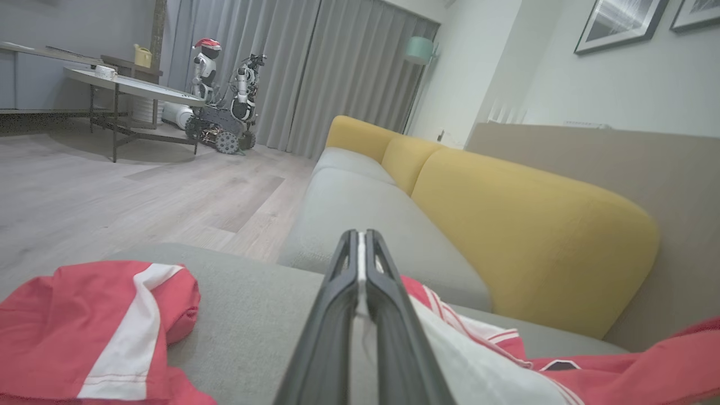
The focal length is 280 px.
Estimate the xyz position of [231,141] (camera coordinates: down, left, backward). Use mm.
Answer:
(-695, 1215, -2580)

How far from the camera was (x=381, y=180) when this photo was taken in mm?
1731

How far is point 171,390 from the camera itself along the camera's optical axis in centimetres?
22.4

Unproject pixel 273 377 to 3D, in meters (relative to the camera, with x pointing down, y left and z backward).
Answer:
(0.164, 0.088, -0.274)

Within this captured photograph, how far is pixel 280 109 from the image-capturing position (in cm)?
347.6

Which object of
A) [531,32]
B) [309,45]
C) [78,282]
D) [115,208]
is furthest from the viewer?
[309,45]

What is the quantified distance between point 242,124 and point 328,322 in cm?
309.2

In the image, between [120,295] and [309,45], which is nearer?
[120,295]

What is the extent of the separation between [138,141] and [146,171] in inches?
27.42

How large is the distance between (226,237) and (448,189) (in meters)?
1.02

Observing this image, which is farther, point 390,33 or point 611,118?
point 390,33

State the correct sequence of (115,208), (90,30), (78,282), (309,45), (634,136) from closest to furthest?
1. (78,282)
2. (634,136)
3. (115,208)
4. (90,30)
5. (309,45)

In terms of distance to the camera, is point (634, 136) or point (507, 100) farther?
point (507, 100)

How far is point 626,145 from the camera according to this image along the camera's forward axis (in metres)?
0.84

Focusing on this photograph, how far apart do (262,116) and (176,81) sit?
1.07 meters

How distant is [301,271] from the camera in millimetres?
506

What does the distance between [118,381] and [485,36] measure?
2582mm

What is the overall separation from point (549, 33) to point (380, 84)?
2.08 metres

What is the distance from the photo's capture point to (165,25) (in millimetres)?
2837

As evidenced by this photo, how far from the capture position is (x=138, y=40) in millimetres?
2554

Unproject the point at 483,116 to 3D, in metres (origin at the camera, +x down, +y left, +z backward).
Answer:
(-0.663, -0.832, -1.839)

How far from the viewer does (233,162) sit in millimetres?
2360

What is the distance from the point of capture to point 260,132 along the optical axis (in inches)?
139.17
